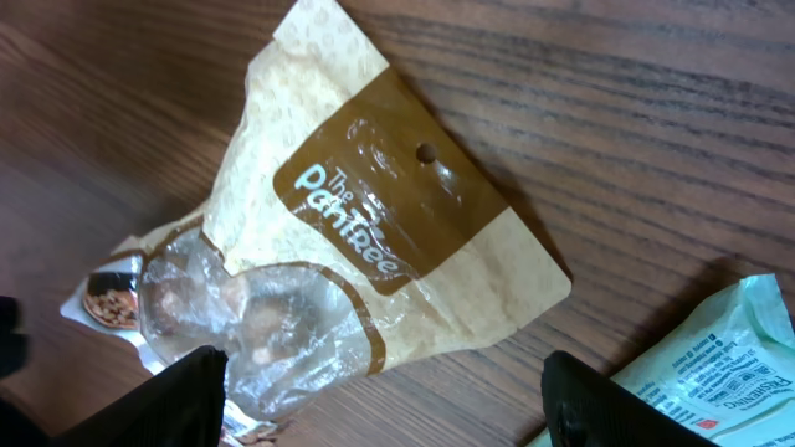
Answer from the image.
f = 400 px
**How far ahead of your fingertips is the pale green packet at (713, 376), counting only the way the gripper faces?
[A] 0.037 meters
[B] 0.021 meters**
B

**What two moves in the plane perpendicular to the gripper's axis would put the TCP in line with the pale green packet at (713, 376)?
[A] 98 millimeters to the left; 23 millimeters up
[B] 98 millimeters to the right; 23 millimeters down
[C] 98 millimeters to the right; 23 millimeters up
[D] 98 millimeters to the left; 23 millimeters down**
B

